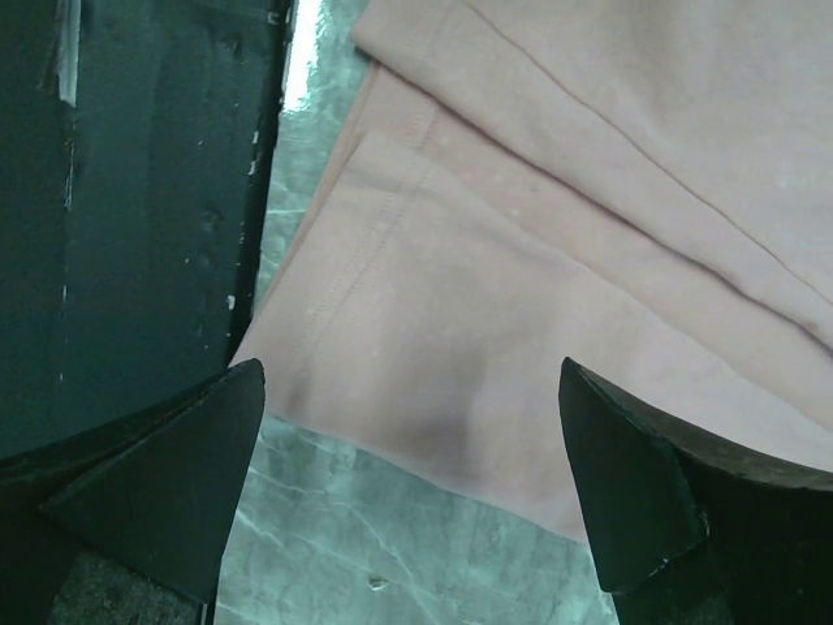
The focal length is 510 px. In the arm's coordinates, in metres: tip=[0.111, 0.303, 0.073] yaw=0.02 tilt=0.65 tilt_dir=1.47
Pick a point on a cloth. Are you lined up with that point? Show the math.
Cloth: pixel (447, 270)
Going straight down, the gripper lands at: (401, 321)
Error right in the picture ≈ 0.018 m
Error up in the picture ≈ 0.021 m
Picture right, in the arm's axes = (cos(yaw), sin(yaw)) = (cos(0.02), sin(0.02)) = (1.000, 0.020)
Picture up, in the arm's axes = (-sin(yaw), cos(yaw)) = (-0.020, 1.000)
Move = error right × picture right + error up × picture up = 0.018 × (1.000, 0.020) + 0.021 × (-0.020, 1.000) = (0.018, 0.021) m
New position = tip + move = (0.111, 0.303) + (0.018, 0.021) = (0.129, 0.324) m
Distance to move = √(0.018² + 0.021²) = 0.028 m
Lined up (within 0.02 m)? 0.028 ≥ 0.02, so no
